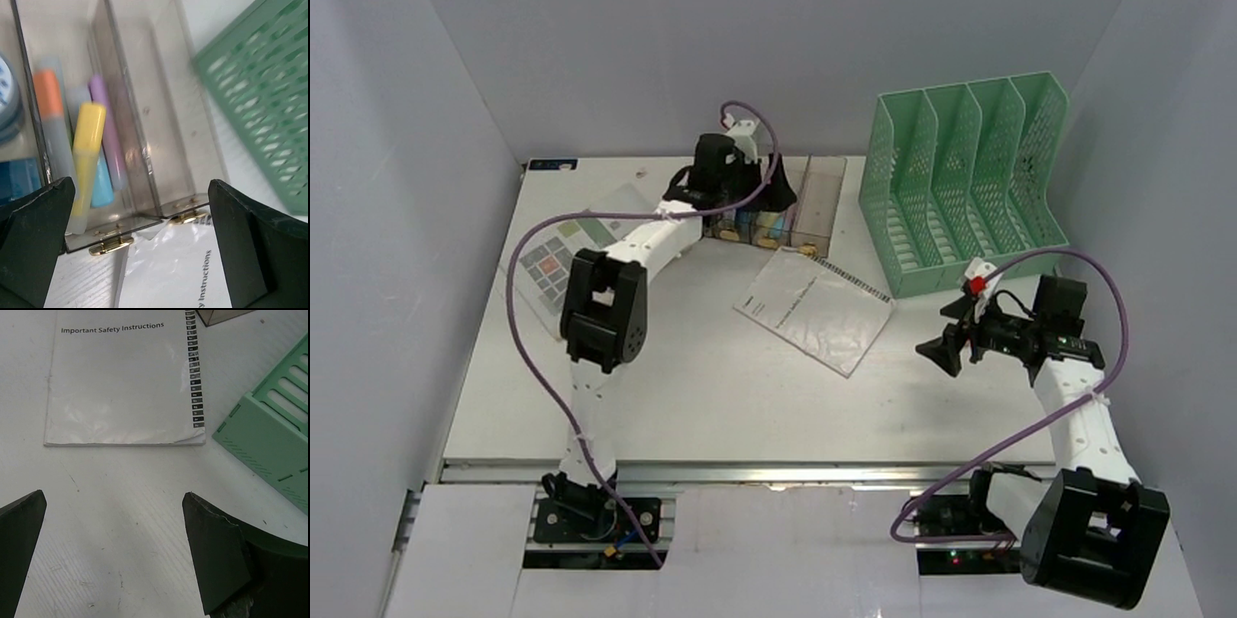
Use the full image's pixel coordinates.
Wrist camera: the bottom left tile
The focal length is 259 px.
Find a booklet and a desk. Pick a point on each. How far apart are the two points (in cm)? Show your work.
Booklet: pixel (117, 380), depth: about 31.2 cm
Desk: pixel (111, 571), depth: about 25.9 cm
Gap across the image: about 21.1 cm
Depth gap = 31.2 - 25.9 = 5.3 cm
Distance = sqrt(gap across the image^2 + depth gap^2) = sqrt(21.1^2 + 5.3^2) = 21.8 cm
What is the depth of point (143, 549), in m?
0.264
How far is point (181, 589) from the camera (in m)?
0.254
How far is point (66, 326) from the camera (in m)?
0.340
